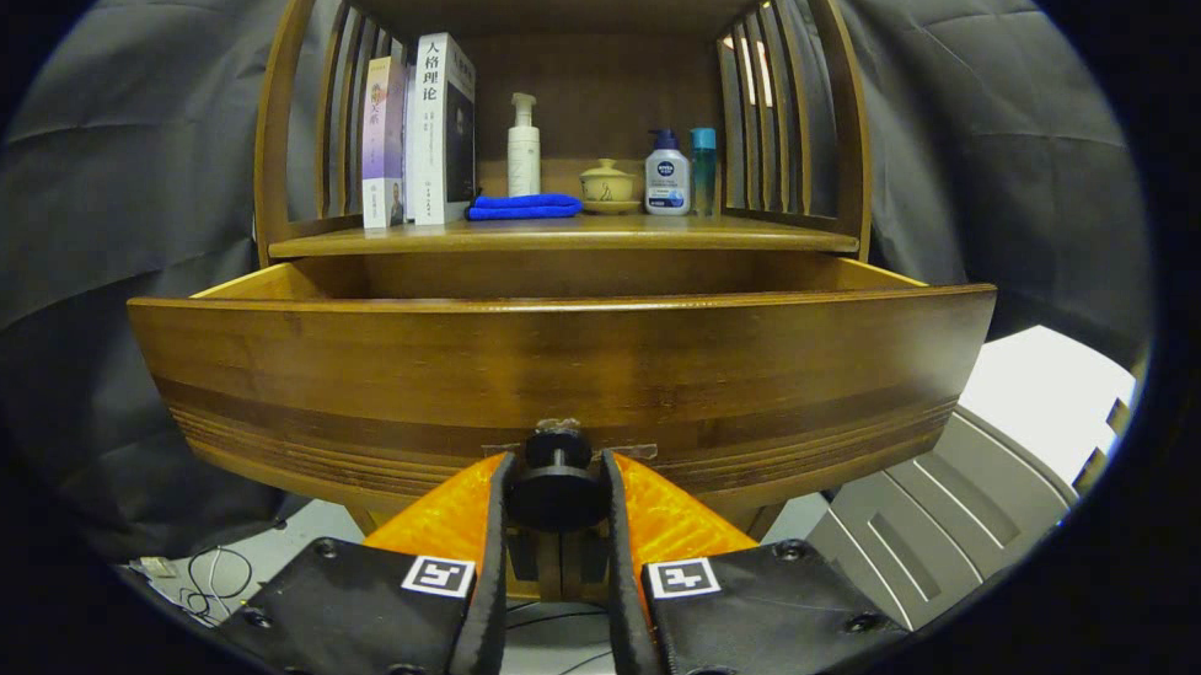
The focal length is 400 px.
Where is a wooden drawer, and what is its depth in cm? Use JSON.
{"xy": [354, 368], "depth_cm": 14.6}
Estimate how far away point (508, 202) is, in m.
0.46
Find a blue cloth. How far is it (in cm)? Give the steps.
Position in the image: (540, 204)
Edge pixels: (467, 209), (581, 204)
Size in pixels = sqrt((581 - 467)**2 + (209 - 204)**2) = 114 px
Actual size ~ 13.7 cm
Distance from the camera = focal length * actual size / size in pixels = 400 * 13.7 / 114 = 48.1 cm
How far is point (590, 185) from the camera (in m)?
0.51
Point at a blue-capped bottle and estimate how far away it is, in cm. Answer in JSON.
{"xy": [665, 167], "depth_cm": 51.3}
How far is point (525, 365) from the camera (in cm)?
14.6
